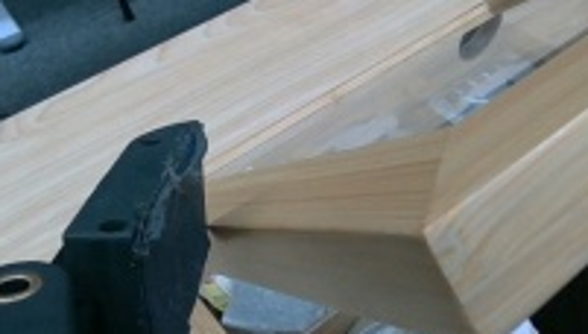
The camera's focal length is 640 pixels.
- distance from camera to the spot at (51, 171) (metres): 0.391
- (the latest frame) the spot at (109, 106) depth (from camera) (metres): 0.429
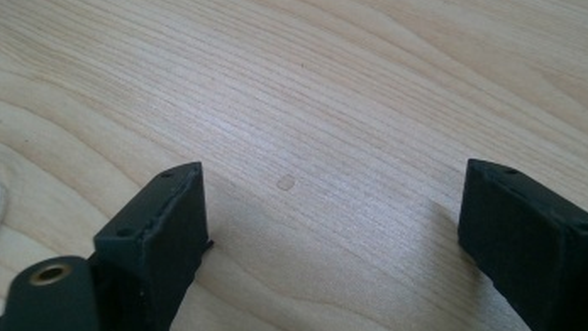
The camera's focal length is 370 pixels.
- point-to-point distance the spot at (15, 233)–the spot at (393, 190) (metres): 0.110
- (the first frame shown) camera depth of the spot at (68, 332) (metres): 0.067
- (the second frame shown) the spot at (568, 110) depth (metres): 0.125
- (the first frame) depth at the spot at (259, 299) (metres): 0.244
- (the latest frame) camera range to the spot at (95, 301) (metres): 0.054
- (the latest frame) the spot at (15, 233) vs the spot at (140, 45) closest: spot at (15, 233)
